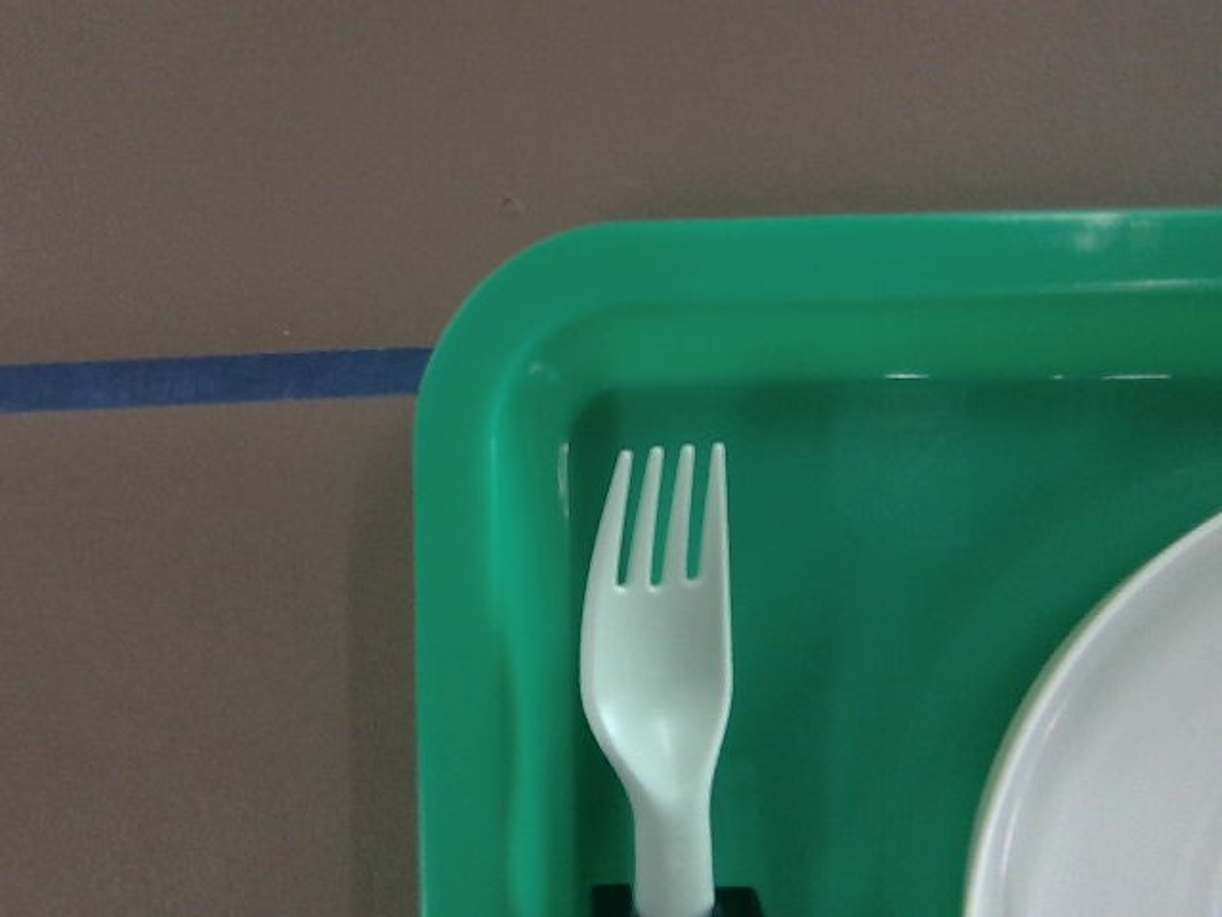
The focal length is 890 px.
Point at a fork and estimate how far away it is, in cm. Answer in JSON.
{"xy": [659, 650], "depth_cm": 14.6}
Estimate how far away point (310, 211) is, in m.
0.18
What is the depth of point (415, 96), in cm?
18.4
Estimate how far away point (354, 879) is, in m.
0.18
